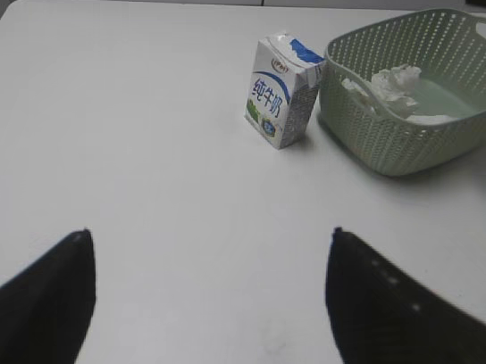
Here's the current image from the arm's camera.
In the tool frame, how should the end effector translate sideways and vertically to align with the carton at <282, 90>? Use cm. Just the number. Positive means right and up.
(7.4, -2.8)

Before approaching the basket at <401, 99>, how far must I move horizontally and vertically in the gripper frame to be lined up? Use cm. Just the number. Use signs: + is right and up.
(20.6, -4.8)

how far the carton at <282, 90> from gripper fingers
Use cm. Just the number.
31.9

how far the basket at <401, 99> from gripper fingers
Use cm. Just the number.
40.9

